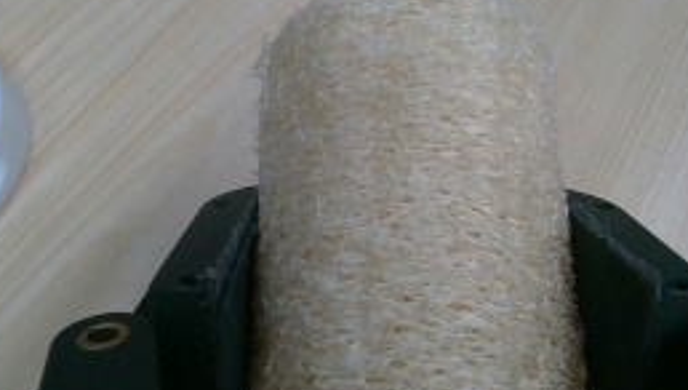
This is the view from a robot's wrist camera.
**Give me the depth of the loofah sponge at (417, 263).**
59 millimetres

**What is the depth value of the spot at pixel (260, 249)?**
77 millimetres

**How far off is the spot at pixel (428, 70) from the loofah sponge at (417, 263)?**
23 millimetres

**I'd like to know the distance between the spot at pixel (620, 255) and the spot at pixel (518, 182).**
17 millimetres

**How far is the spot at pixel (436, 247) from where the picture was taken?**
60 millimetres

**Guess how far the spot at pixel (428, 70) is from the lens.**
67 millimetres

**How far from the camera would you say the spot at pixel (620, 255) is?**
71 millimetres

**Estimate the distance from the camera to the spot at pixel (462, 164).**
64 millimetres

